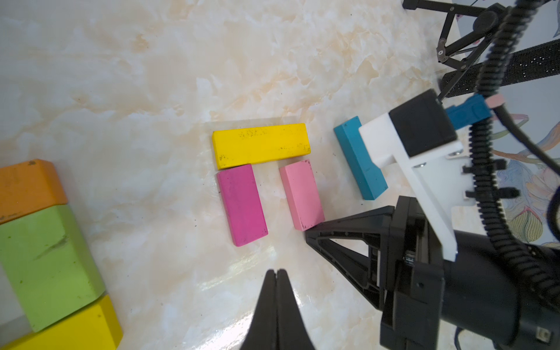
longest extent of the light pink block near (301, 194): 5.9 centimetres.
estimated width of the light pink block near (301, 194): 3.1 centimetres.
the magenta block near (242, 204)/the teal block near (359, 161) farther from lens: The teal block.
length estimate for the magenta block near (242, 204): 5.9 centimetres.
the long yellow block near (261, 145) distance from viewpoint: 17.3 centimetres.
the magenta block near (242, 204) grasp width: 3.0 centimetres.
